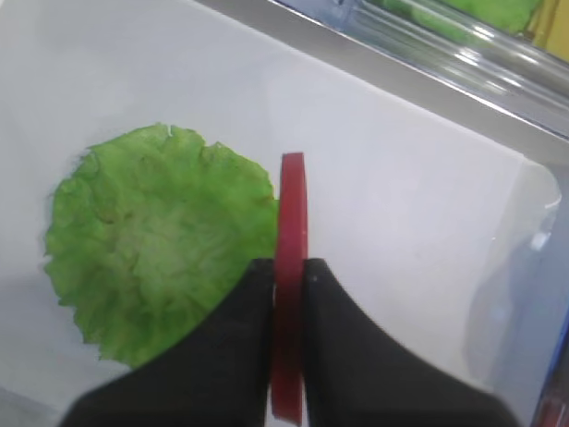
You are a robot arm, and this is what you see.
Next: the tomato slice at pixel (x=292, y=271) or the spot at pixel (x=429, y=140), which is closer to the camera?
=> The tomato slice at pixel (x=292, y=271)
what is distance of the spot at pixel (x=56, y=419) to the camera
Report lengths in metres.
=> About 0.233 m
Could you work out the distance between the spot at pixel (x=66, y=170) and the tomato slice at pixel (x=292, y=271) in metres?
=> About 0.178 m
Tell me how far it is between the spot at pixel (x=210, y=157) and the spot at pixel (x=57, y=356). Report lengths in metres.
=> About 0.127 m
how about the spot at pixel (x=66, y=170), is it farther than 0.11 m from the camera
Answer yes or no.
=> Yes
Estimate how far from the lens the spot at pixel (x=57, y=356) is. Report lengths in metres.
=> About 0.235 m
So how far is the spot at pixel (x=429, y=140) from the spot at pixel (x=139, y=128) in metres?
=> About 0.162 m
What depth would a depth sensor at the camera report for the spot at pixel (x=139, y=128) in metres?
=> About 0.221 m
